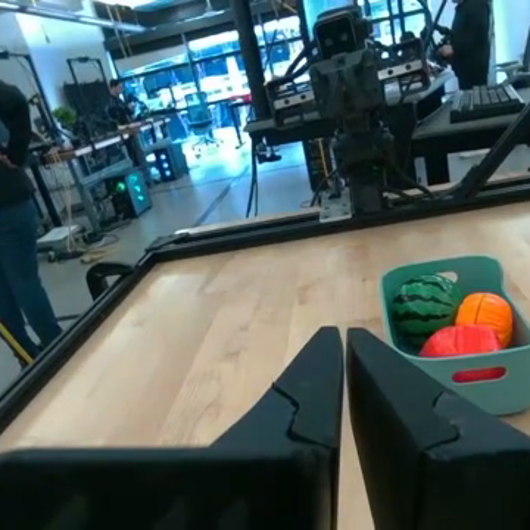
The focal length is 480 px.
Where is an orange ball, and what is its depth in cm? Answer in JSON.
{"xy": [483, 308], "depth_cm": 35.9}
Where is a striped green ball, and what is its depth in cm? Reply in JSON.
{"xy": [424, 302], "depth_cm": 38.2}
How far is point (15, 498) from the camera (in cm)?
3.6
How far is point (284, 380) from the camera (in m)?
0.079
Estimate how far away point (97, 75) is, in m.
4.700
